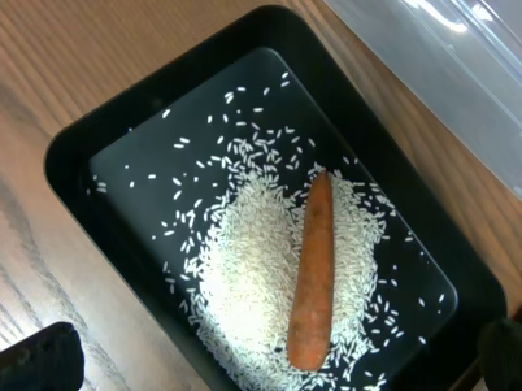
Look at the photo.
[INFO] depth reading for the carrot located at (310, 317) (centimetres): 26.4
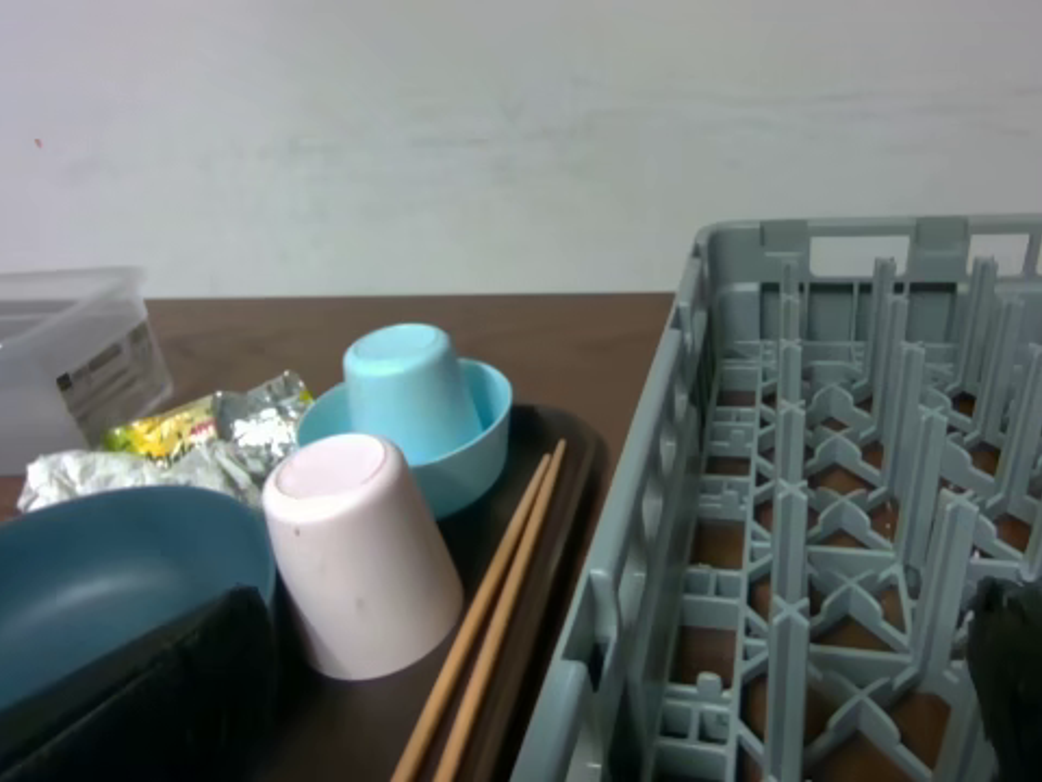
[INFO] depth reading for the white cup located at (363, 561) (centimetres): 26.7
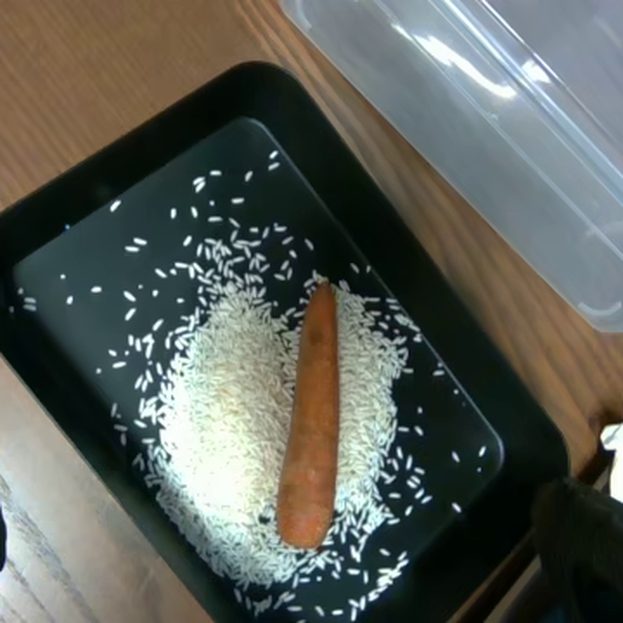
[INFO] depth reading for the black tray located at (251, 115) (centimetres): 30.4
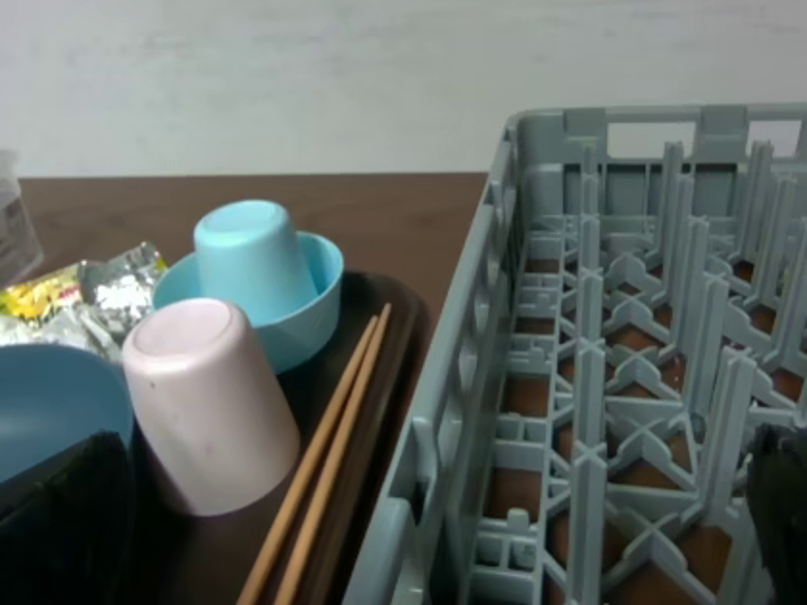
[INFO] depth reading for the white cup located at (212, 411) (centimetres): 26.7
